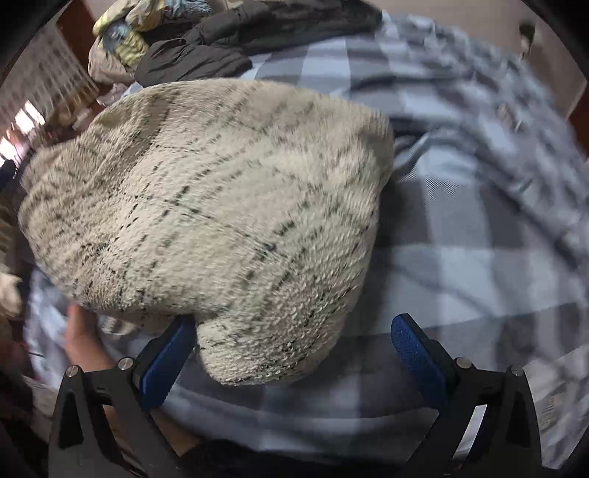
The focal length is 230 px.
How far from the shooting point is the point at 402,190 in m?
0.199

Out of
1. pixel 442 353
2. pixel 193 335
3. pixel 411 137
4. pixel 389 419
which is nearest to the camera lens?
pixel 442 353

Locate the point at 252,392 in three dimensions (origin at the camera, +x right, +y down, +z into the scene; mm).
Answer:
(-36, 119, 161)

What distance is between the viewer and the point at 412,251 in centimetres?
17.9

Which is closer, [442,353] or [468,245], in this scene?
[442,353]

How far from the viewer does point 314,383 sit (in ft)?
0.523

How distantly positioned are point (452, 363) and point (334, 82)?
35.6 cm

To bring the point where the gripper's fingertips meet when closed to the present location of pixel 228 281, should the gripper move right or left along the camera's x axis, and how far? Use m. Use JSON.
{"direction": "left", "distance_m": 0.030}

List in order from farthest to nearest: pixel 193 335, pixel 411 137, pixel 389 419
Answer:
pixel 411 137
pixel 389 419
pixel 193 335

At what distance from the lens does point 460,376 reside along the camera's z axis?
5.6cm

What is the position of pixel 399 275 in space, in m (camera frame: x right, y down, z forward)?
(0.087, 0.021, 0.175)

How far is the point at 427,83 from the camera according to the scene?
251 millimetres

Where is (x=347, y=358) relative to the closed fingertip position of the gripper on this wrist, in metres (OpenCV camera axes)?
(0.041, 0.049, 0.033)

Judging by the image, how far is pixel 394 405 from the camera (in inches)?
5.65

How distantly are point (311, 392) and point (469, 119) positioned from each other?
0.372 m

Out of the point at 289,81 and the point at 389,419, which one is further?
the point at 289,81

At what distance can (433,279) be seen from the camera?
0.168m

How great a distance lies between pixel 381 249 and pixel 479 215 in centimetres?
12.7

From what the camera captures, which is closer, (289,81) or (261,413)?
(261,413)

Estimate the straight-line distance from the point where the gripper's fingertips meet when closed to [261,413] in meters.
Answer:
0.109

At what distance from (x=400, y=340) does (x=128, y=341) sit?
25.6cm

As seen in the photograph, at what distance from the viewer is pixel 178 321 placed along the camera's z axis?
0.095 meters

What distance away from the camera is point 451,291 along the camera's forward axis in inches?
6.39

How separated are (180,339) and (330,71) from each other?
0.408 meters

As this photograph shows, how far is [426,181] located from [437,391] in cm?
20.4

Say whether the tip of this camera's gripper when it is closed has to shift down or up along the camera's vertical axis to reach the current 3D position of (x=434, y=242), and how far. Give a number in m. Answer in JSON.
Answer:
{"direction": "up", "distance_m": 0.043}

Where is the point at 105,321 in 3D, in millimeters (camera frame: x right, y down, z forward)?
(-233, 87, 196)
